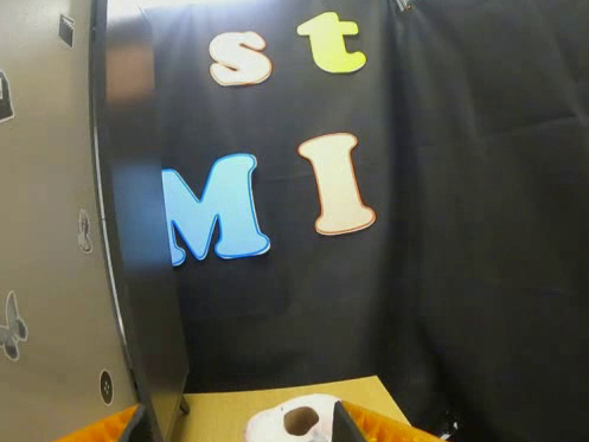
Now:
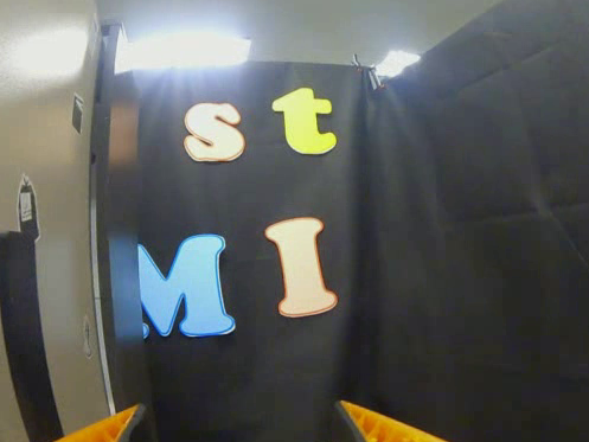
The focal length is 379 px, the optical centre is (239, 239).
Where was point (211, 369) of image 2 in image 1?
[248, 292]
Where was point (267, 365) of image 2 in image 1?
[305, 286]
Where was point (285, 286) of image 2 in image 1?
[320, 203]
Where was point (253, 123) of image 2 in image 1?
[278, 48]
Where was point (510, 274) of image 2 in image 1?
[551, 185]
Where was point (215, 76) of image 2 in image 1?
[236, 7]
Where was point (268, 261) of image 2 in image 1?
[302, 178]
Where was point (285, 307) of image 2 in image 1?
[321, 225]
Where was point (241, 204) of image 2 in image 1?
[271, 124]
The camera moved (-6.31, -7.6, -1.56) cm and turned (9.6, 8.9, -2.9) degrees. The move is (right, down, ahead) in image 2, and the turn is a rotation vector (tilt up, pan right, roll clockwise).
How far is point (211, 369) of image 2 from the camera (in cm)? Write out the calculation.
Match in image 1: (248, 292)
Lens distortion: too large to triangulate
Depth ~ 96.3 cm
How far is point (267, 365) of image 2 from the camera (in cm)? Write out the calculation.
Match in image 1: (305, 286)
Lens distortion: too large to triangulate
Depth ~ 97.5 cm
